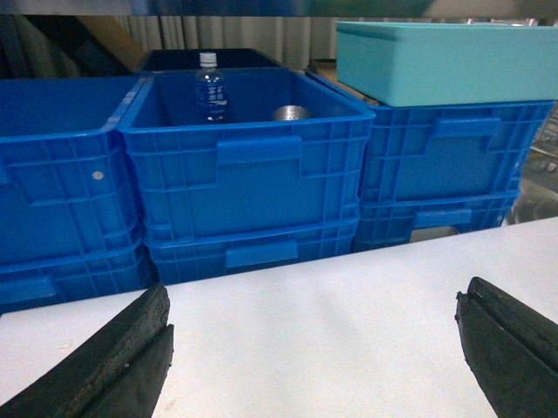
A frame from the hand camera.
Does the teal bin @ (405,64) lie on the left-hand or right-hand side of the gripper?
right
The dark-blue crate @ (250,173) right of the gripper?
no
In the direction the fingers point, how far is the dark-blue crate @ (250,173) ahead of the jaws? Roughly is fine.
0.34 meters
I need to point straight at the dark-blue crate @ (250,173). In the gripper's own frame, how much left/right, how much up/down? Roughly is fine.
0.05 meters left, 0.11 meters down
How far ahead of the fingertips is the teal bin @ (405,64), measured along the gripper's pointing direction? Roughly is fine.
0.42 meters
